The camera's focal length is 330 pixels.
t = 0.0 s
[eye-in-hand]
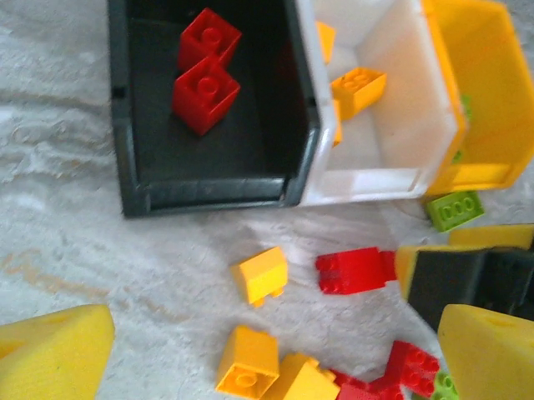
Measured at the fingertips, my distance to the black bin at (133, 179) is 12.9cm.
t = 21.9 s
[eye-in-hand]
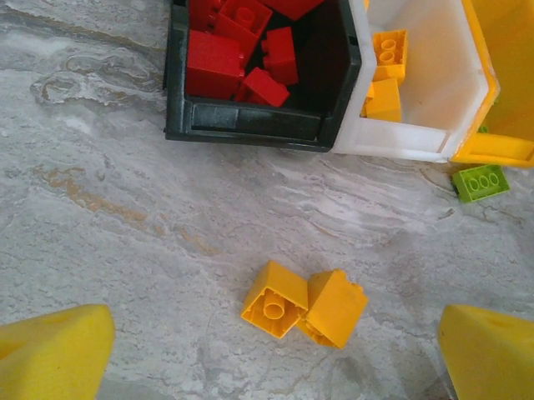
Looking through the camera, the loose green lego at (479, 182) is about 32.3cm away.
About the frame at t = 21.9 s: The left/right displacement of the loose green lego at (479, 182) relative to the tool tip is 20.4cm right.
